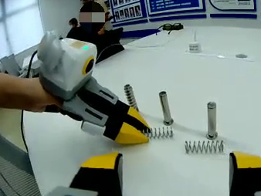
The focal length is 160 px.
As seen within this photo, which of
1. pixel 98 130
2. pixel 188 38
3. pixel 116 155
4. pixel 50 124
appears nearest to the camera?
pixel 116 155

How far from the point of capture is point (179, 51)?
58.9cm

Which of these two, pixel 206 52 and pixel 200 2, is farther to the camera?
pixel 200 2

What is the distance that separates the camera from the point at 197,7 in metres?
1.974

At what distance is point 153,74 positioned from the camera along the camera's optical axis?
0.454 m

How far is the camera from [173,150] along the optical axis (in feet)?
0.692

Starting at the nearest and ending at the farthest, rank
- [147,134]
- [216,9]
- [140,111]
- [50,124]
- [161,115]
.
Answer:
[147,134]
[161,115]
[140,111]
[50,124]
[216,9]

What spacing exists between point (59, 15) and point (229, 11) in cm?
434.1

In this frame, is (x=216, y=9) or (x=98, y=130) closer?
(x=98, y=130)

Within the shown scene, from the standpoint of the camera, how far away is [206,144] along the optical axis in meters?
0.200

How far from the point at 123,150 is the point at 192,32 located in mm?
906

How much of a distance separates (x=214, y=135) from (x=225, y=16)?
2.225 meters

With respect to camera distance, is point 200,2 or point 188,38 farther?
point 200,2

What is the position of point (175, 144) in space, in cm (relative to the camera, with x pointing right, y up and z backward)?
(6.1, -6.7, -22.2)

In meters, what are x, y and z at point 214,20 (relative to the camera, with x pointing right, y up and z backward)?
(1.156, 1.106, -1.876)

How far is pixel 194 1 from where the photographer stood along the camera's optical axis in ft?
6.414

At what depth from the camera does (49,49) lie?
0.167m

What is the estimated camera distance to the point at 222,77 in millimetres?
336

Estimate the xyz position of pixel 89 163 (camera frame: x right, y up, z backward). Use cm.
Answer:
(-2.7, -4.0, -9.4)

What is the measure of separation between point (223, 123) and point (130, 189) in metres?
0.169

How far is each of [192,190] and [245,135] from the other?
0.111m

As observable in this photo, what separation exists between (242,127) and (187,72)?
23.9 centimetres

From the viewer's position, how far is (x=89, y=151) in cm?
25.5
